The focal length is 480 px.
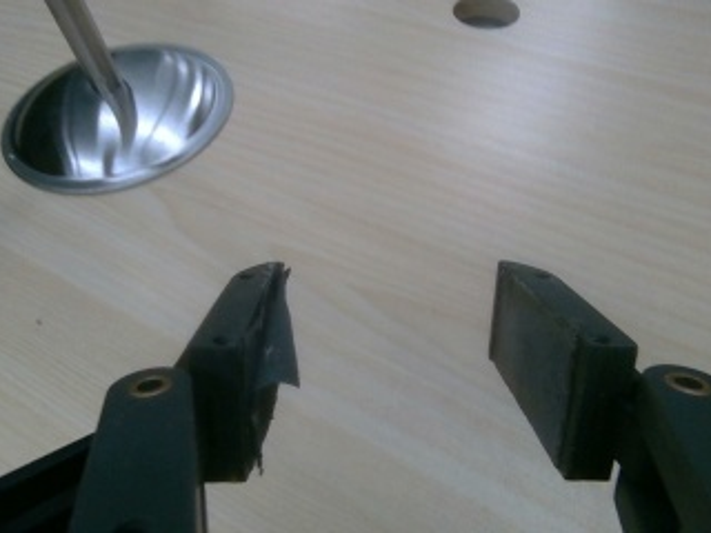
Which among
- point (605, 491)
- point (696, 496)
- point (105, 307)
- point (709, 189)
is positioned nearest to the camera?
point (696, 496)

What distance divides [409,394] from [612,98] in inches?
9.12

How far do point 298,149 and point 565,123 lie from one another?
0.530ft

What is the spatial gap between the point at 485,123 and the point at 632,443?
25.5 centimetres

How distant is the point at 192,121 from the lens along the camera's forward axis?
0.299m

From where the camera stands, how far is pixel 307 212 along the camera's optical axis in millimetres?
263

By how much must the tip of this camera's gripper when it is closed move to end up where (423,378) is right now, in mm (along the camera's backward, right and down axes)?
(-99, 23, 43)

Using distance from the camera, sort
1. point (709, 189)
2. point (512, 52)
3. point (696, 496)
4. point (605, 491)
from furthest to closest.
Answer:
point (512, 52) > point (709, 189) > point (605, 491) > point (696, 496)

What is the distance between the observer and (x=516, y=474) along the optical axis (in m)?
0.190

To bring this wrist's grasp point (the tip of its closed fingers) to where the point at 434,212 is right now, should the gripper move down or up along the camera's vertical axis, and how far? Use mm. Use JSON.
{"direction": "up", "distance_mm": 36}

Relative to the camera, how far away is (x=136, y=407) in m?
0.062

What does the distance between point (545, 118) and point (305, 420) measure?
0.745 feet

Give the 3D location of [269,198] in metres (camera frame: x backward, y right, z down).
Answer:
(-0.269, -0.048, -0.038)

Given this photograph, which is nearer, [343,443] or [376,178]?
[343,443]

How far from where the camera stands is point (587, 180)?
0.269 m

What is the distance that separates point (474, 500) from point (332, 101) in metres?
0.241

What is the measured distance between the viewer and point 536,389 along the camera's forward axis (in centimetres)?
8.3

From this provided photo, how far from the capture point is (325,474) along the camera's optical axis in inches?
7.55

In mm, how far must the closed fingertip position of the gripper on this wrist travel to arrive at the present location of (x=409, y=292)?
124

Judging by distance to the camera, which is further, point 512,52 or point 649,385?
point 512,52

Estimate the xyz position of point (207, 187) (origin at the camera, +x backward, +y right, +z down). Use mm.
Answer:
(-275, -85, -45)

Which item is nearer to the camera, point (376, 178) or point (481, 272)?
point (481, 272)

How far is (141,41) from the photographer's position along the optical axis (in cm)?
35.5

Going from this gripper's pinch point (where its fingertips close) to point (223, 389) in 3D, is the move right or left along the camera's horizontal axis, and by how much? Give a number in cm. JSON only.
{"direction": "left", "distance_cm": 2.6}

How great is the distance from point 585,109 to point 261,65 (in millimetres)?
215

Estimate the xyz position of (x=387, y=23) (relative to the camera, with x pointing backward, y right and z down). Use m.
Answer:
(-0.356, 0.024, -0.180)

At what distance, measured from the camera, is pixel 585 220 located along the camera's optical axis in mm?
254
